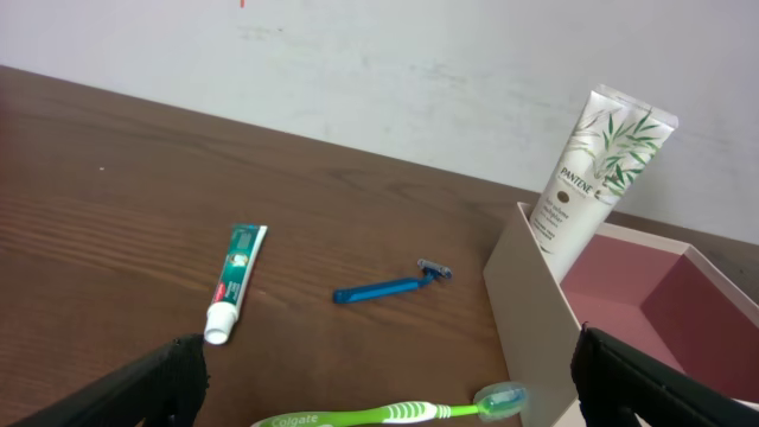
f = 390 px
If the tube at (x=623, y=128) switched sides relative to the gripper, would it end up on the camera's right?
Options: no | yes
no

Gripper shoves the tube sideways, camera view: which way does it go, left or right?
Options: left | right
right

